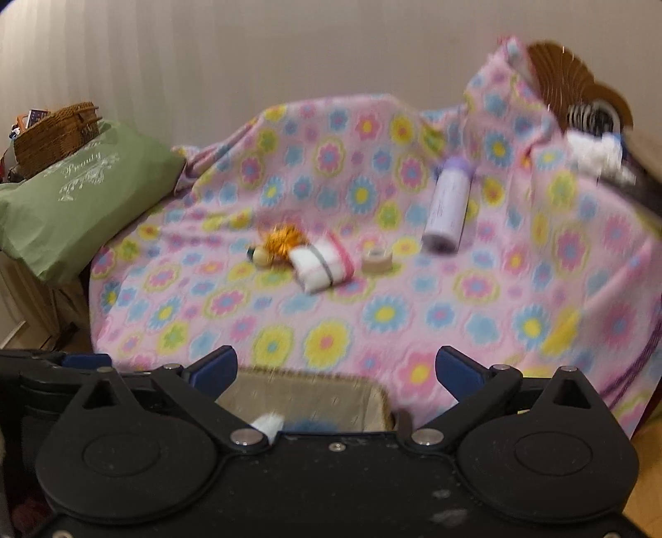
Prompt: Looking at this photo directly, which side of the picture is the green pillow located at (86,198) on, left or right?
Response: left

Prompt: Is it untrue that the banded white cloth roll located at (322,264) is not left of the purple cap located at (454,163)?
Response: yes

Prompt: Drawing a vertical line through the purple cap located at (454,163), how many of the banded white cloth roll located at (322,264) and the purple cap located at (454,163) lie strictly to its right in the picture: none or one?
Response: none

